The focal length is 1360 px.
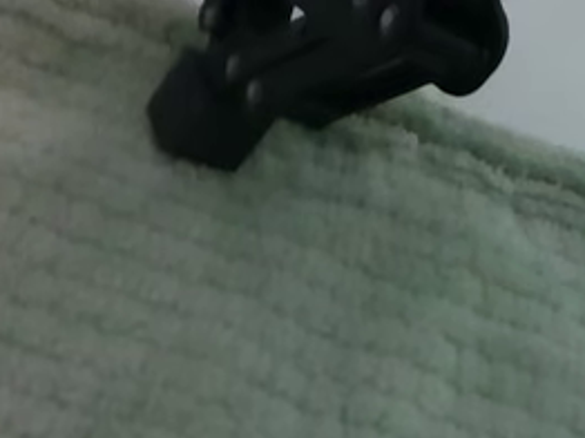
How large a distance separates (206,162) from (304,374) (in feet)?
0.183

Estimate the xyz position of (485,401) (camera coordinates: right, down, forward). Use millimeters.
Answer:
(38, 36, 264)

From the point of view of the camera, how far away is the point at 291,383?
0.862 ft

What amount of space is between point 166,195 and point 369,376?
6.0 centimetres

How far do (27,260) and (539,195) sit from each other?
0.368ft

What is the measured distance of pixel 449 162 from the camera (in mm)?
308

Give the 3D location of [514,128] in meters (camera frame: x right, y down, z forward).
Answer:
(0.054, -0.022, 0.329)

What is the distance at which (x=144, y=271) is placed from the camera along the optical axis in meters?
0.277

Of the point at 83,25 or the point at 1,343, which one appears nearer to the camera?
the point at 1,343

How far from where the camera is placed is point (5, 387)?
0.838 ft

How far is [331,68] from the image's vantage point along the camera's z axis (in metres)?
0.248

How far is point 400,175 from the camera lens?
30.4 centimetres

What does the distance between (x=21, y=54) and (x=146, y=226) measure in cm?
5.5

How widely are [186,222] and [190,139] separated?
0.017 m

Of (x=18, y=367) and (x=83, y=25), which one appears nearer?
(x=18, y=367)

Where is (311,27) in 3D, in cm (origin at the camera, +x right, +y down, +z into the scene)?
(0.4, -3.4, 25.0)

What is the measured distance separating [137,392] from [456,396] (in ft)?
0.201

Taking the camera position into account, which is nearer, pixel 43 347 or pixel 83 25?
pixel 43 347

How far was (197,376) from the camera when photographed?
261 millimetres

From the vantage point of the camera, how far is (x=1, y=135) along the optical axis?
29.7 centimetres

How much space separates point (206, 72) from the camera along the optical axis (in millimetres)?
278
